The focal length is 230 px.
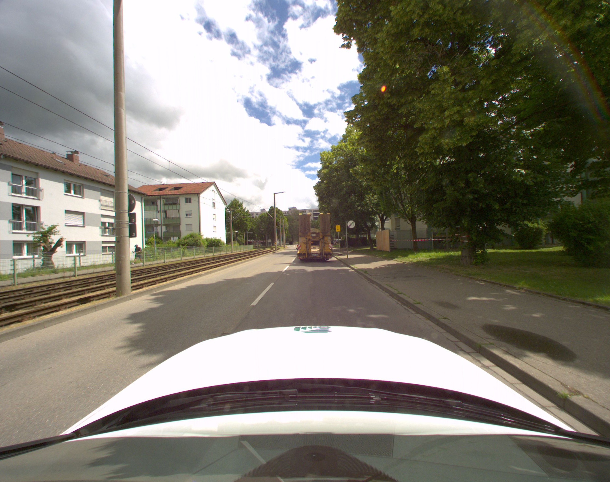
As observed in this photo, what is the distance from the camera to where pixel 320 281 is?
8771 mm

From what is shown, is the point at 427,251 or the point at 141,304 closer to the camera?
the point at 141,304

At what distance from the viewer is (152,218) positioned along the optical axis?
46263 mm

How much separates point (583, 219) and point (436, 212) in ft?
17.5

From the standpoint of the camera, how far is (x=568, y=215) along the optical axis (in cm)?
877

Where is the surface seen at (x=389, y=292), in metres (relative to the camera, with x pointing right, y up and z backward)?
(2.31, -1.51, -6.61)

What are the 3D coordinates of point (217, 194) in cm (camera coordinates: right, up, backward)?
(-2206, 1064, -5491)

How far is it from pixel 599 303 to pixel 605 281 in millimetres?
3382

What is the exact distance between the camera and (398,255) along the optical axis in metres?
16.2

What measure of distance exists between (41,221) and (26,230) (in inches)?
46.6

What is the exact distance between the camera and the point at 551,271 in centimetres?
789

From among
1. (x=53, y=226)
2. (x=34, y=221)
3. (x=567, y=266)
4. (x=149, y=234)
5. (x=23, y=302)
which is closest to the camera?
(x=23, y=302)

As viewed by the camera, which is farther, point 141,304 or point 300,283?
point 300,283

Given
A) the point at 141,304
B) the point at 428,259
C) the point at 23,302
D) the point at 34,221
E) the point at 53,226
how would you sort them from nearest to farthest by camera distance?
the point at 141,304, the point at 23,302, the point at 428,259, the point at 53,226, the point at 34,221

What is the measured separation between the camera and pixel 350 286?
755 cm

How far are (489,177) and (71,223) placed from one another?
31253 mm

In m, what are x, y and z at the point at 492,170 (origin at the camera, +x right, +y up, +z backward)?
(6.30, 2.35, -7.82)

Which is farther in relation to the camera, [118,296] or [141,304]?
[118,296]

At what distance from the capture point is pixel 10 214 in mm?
16858

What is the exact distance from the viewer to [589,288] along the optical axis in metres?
5.08

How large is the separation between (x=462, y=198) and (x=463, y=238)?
2507mm

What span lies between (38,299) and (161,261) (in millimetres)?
13341

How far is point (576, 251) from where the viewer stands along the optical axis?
8607mm
